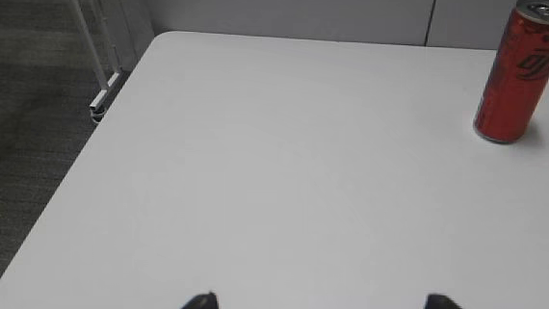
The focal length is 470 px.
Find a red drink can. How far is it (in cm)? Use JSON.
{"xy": [540, 23], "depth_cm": 42.8}
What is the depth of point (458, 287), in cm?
40.8
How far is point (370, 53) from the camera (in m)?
0.660
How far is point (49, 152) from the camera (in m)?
1.536
